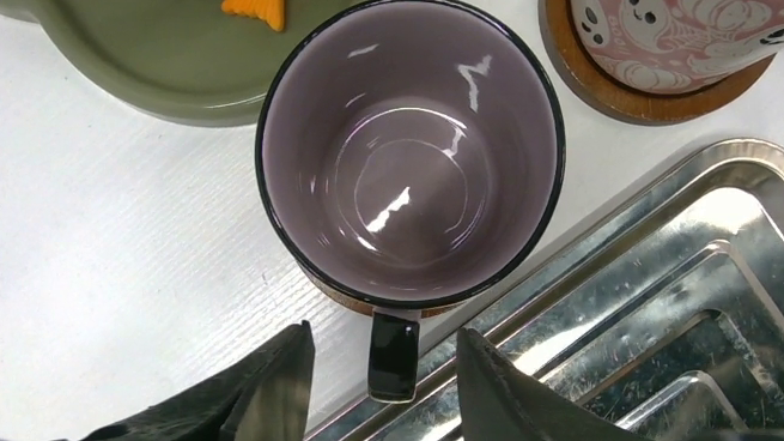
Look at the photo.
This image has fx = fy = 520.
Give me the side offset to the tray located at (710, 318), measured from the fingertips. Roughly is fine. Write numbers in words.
right: fifteen centimetres
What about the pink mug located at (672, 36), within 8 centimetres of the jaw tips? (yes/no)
no
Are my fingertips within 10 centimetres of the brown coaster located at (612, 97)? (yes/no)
no
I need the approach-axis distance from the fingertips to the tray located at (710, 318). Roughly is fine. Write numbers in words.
six centimetres
